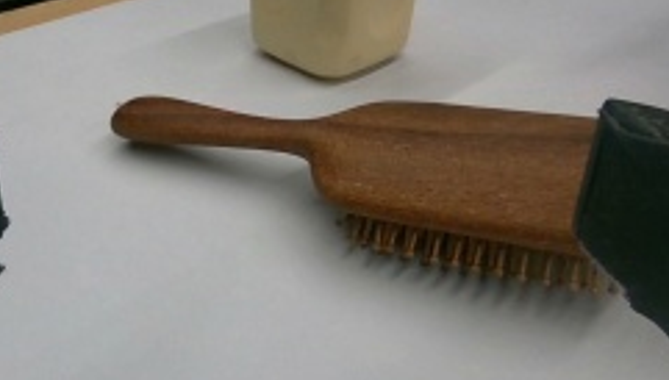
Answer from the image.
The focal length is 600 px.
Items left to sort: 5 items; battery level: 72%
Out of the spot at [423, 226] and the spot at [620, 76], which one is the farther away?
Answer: the spot at [620, 76]
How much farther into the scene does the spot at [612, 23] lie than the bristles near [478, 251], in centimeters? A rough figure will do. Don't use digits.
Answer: twenty-four centimetres
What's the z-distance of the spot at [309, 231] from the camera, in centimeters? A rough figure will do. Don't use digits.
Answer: twenty-five centimetres
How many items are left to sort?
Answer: There are 5 items left to sort.
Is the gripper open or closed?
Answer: Open
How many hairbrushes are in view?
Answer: One hairbrush
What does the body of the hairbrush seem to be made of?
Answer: It seems to be made of wood.
